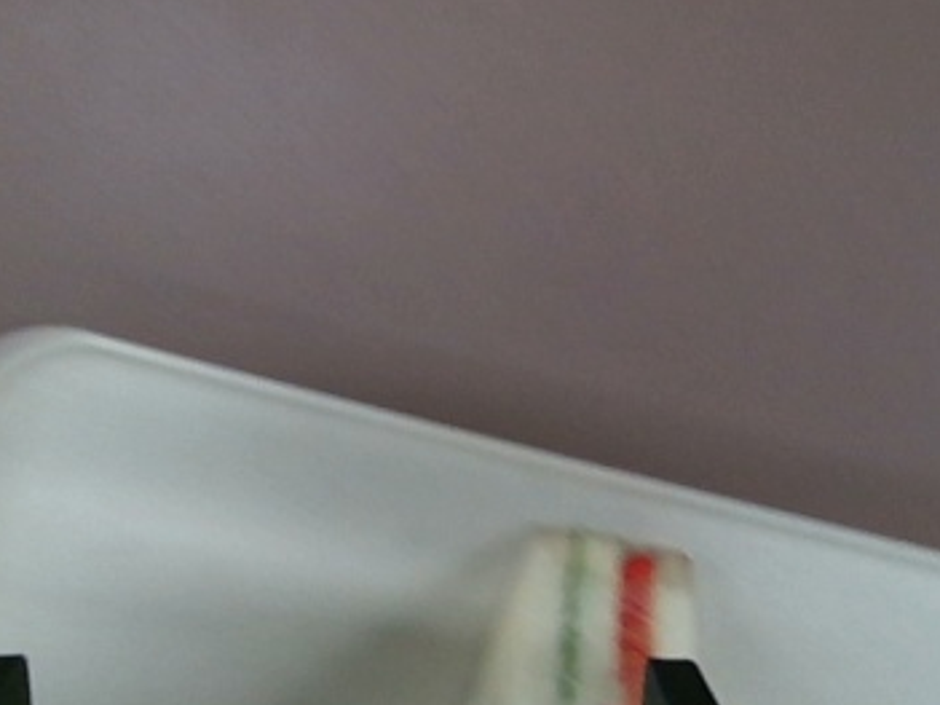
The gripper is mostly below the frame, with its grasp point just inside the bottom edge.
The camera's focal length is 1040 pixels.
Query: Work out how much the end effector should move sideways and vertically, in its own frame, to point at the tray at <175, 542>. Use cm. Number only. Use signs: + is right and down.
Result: -5.9, 3.0
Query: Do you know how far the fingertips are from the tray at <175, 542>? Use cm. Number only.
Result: 15.3
